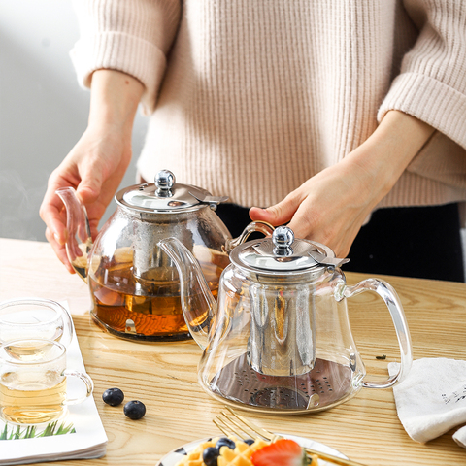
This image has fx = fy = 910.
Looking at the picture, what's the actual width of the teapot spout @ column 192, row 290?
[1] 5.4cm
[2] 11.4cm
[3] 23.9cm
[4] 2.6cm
4

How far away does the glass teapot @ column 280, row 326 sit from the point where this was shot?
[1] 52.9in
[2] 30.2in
2

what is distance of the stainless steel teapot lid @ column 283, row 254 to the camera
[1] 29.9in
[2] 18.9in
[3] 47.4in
1

